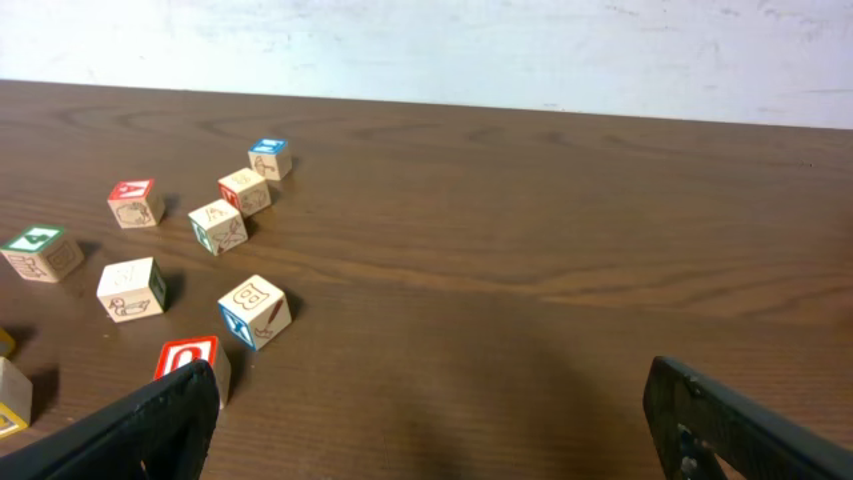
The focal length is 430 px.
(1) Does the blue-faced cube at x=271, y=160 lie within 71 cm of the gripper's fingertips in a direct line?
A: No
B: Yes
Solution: B: Yes
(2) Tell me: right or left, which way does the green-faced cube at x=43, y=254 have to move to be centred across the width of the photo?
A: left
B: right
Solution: B: right
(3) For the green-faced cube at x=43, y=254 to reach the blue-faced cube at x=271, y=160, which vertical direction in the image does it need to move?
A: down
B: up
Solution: B: up
